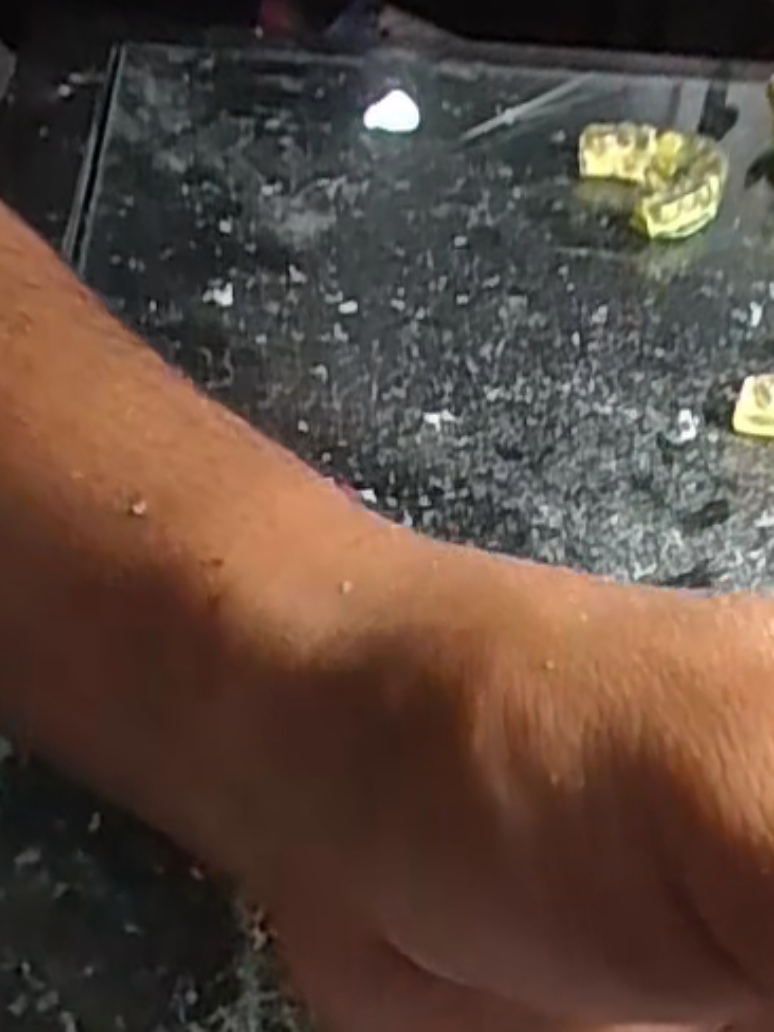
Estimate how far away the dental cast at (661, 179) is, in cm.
40.9
